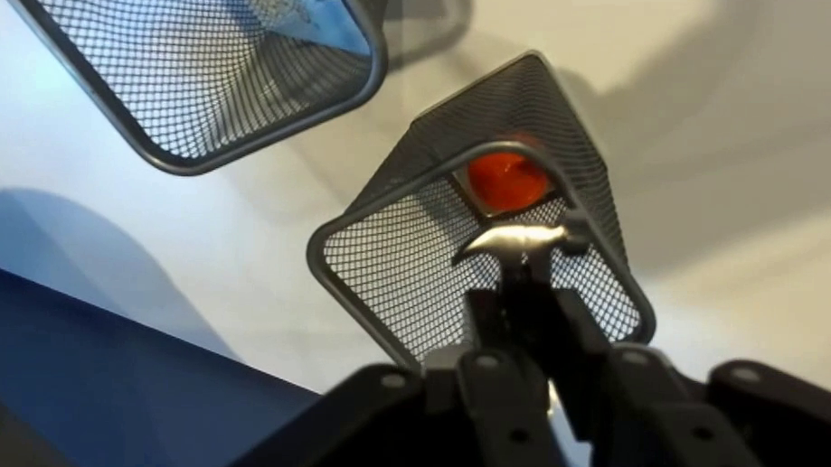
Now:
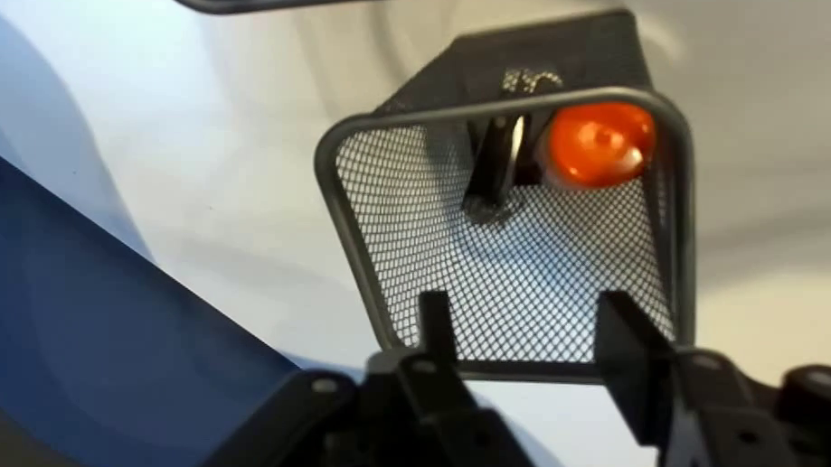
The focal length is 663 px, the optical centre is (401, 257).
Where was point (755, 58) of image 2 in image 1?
[656, 57]
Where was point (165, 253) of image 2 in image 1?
[246, 351]
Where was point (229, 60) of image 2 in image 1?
[249, 186]
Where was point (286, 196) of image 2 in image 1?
hidden
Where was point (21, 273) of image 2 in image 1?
[138, 398]
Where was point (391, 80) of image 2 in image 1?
[375, 164]
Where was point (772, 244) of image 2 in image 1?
[744, 202]
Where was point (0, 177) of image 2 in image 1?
[107, 326]
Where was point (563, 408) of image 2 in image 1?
hidden
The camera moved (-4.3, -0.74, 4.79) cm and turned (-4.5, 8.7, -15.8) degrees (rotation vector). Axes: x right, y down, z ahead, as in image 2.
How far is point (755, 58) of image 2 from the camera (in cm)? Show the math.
In image 1: (656, 57)
Lens distortion: small
With the camera's turn undone = (656, 57) rotated by (4.5, -8.7, 15.8) degrees = (601, 73)
Shift in x = 601 - 755 = -154 px
Pixels from centre = 601 - 401 = 200 px
Depth = (focal length * move right - pixels from centre * move ahead) / shift = (663 * (-4.3) - 200 * 4.79) / (-154) = (-2850.9 - 958) / (-154) = -3808.9 / (-154) = 24.7 cm
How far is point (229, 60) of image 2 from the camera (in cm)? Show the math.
In image 1: (249, 186)
Lens distortion: small
With the camera's turn undone = (249, 186) rotated by (4.5, -8.7, 15.8) degrees = (171, 73)
Shift in x = 171 - 229 = -58 px
Pixels from centre = 171 - 401 = -230 px
Depth = (focal length * move right - pixels from centre * move ahead) / shift = (663 * (-4.3) - (-230) * 4.79) / (-58) = (-2850.9 - (-1101.7)) / (-58) = -1749.2 / (-58) = 30.2 cm
